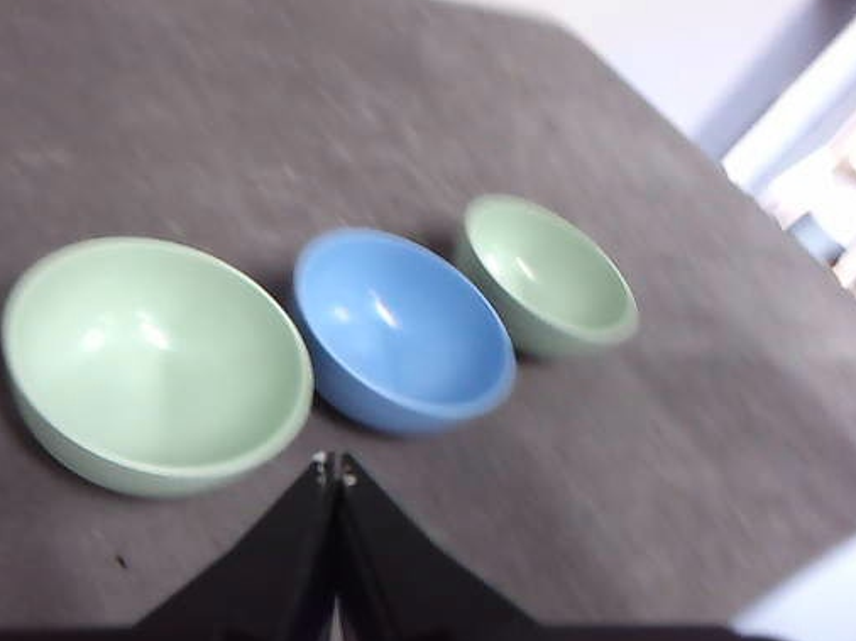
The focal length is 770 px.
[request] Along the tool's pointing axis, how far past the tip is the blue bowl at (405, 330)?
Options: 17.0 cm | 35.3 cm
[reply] 35.3 cm
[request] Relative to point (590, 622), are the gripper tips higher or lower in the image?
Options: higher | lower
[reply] higher
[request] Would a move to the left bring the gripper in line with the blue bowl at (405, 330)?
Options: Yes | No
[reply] No
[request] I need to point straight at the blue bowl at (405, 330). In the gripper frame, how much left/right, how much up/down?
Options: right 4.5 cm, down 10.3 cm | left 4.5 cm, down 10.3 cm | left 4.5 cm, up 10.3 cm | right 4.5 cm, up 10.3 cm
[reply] right 4.5 cm, down 10.3 cm
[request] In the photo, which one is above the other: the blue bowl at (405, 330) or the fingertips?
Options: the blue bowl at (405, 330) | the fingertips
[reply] the blue bowl at (405, 330)
